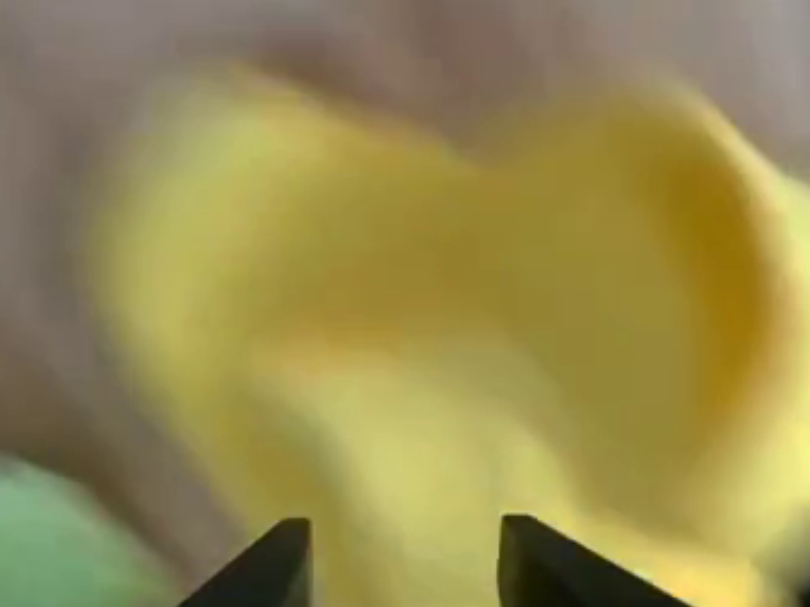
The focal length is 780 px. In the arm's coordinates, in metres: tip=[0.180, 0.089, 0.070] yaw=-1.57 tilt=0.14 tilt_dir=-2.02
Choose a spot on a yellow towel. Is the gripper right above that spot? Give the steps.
Yellow towel: at (461, 331)
Spot straight below the gripper: (338, 359)
Error right in the image ≈ 0.029 m
Error up in the image ≈ 0.005 m
Image right, in the arm's axes = (cos(yaw), sin(yaw)) = (cos(-1.57), sin(-1.57)) = (0.001, -1.000)
Image up, in the arm's axes = (-sin(yaw), cos(yaw)) = (1.000, 0.001)
Move = error right × image right + error up × image up = 0.029 × (0.001, -1.000) + 0.005 × (1.000, 0.001) = (0.005, -0.029) m
Target = tip + move = (0.180, 0.089) + (0.005, -0.029) = (0.185, 0.060) m
Length of the move = √(0.005² + (-0.029)²) = 0.029 m
Lined up (within 0.02 m)? 0.029 ≥ 0.02, so no
